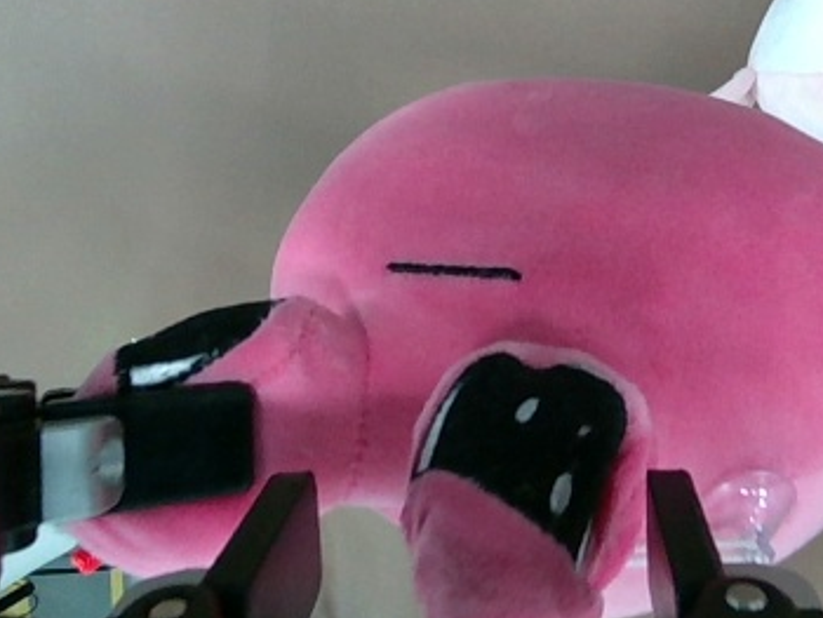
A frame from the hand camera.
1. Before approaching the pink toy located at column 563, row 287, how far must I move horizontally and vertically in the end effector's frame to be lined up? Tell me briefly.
You'd move 16 mm to the right and 33 mm up.
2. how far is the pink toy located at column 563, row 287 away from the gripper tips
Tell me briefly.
The gap is 50 mm.
